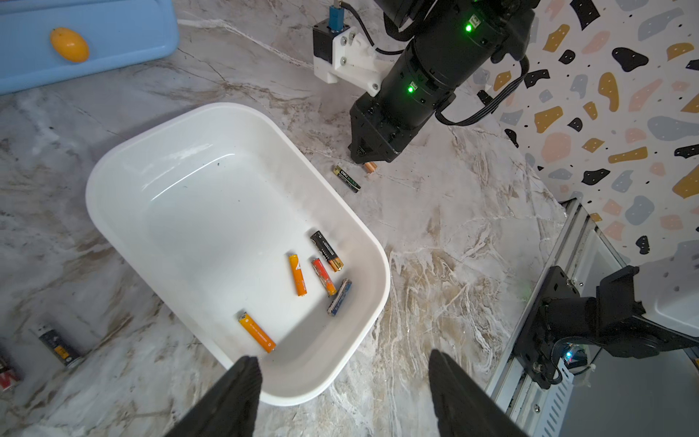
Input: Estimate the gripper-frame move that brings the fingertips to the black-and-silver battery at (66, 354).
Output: left: 21.4 centimetres, down: 7.8 centimetres, forward: 6.5 centimetres
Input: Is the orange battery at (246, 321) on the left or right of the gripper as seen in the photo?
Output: left
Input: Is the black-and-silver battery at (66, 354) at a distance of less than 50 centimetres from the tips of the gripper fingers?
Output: yes
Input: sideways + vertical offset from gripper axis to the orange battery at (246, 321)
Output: left: 9.6 centimetres, down: 9.4 centimetres
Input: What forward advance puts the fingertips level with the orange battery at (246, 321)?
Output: 11.1 centimetres
